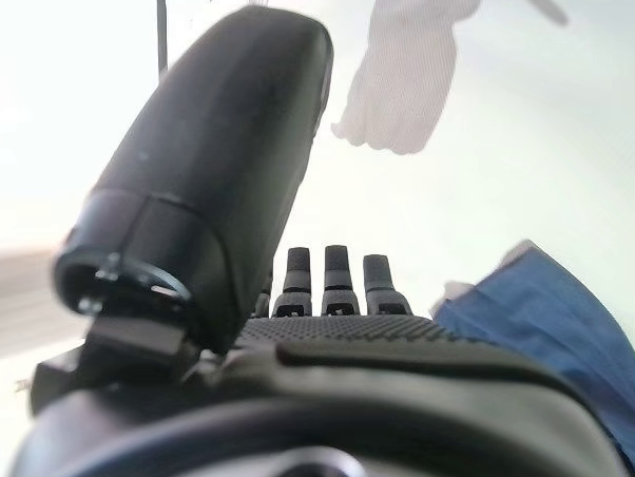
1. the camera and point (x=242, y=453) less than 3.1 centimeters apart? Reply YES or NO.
NO
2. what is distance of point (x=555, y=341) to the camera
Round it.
27 centimeters
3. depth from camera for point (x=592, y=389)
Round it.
25 centimeters
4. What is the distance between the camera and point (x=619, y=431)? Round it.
23 centimeters
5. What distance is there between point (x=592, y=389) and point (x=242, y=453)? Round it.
30 centimeters
